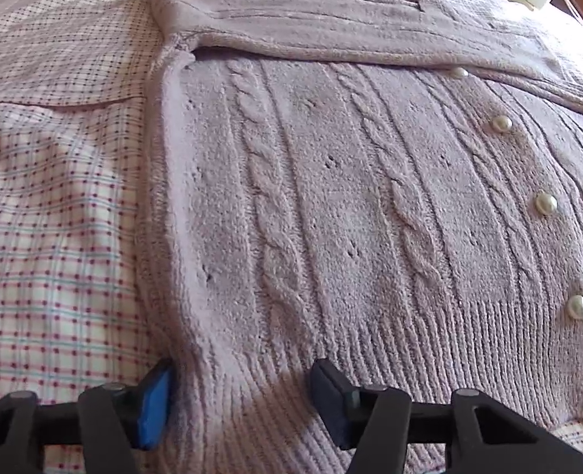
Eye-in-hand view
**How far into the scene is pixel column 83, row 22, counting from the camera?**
31.9 centimetres

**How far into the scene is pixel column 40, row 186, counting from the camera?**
17.6 centimetres

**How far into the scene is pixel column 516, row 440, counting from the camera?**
7.4 centimetres

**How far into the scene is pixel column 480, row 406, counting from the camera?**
8.8 centimetres

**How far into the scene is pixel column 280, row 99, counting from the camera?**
24.3 centimetres

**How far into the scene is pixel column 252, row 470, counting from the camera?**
12.5 centimetres

